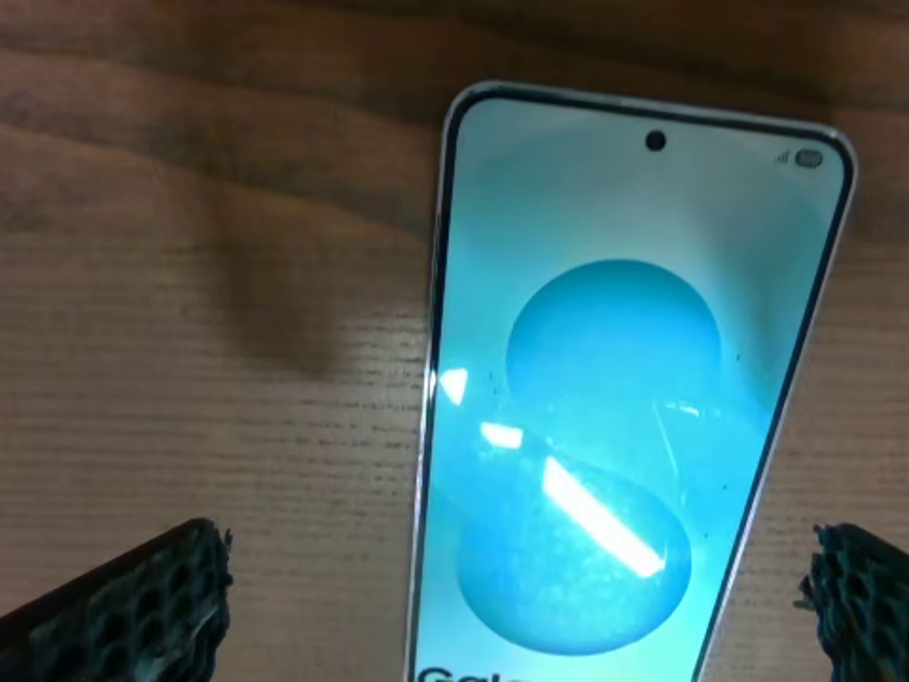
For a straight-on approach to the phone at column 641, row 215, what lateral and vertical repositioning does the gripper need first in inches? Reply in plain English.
The planar move that aligns the end effector with the phone is 0.9 inches right and 1.8 inches up.

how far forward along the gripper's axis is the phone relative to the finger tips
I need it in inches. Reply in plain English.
Depth-wise, along the approach, the phone lies in front of the fingers by 1.4 inches.

